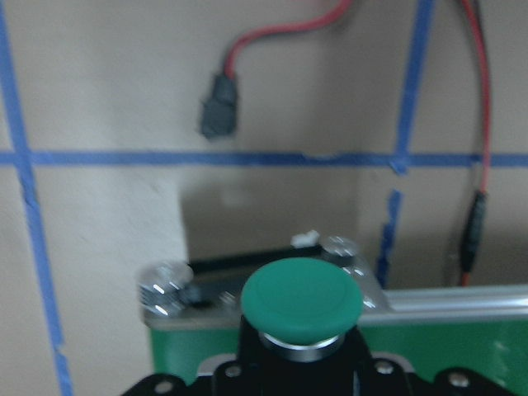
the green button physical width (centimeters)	3.9
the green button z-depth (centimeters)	12.3
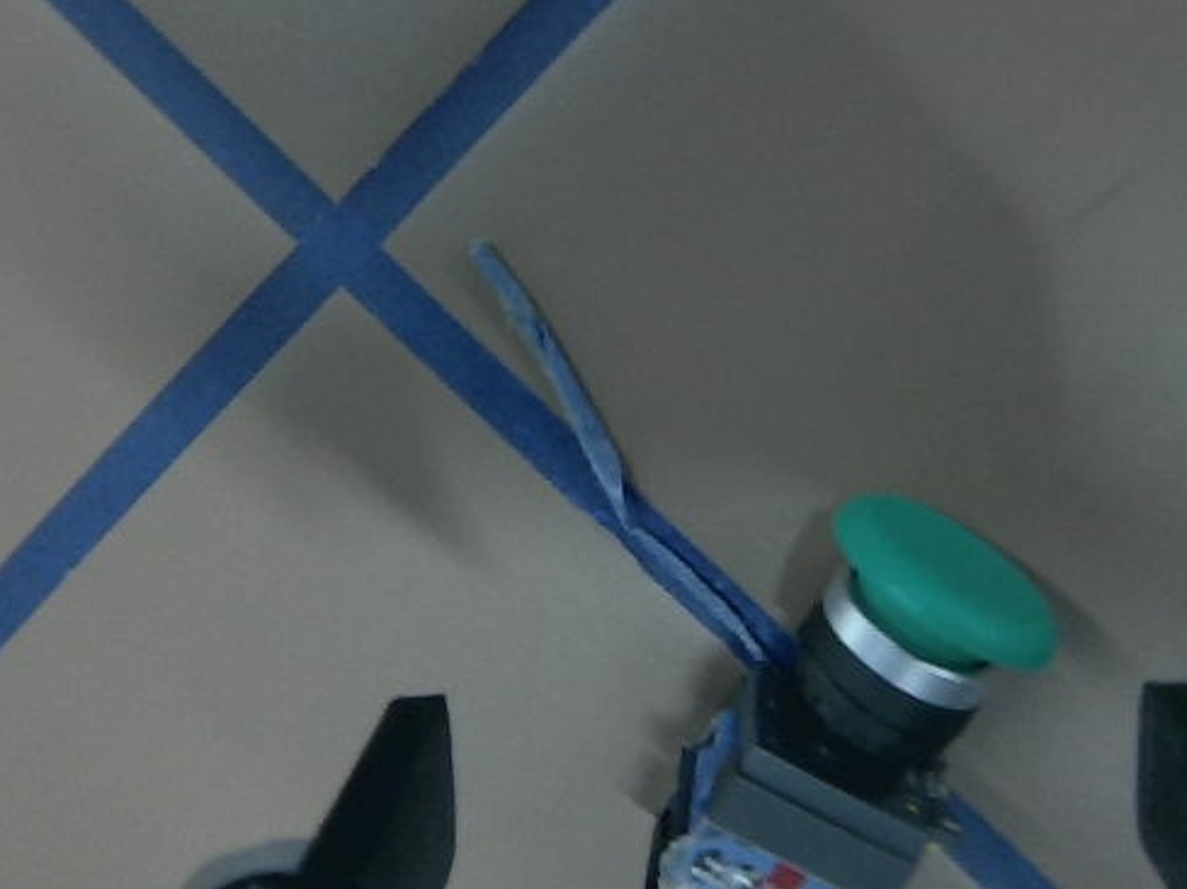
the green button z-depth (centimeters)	17.3
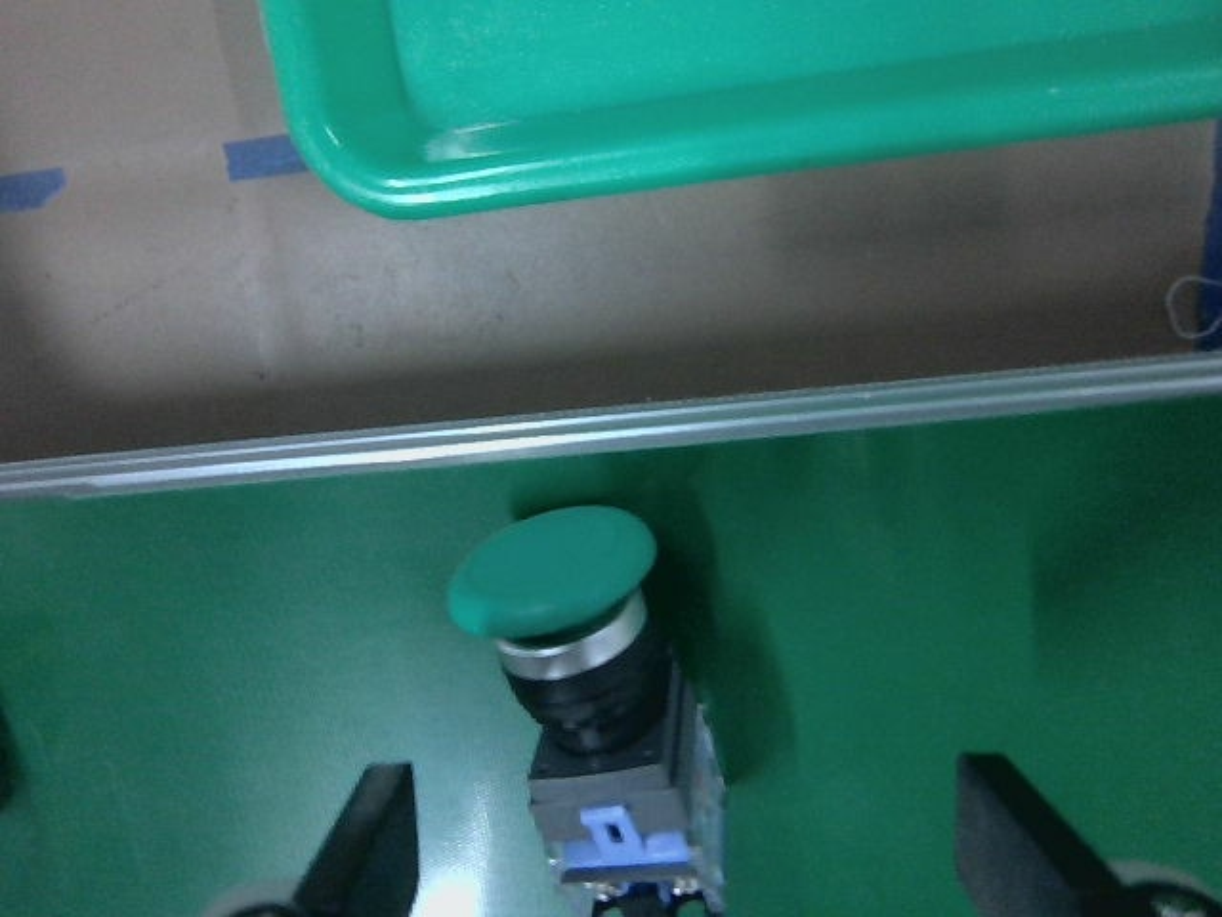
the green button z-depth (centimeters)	16.4
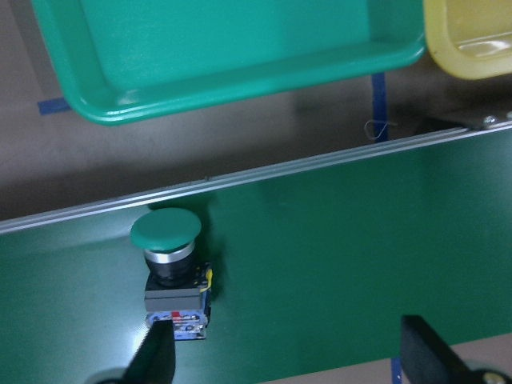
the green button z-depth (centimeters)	21.1
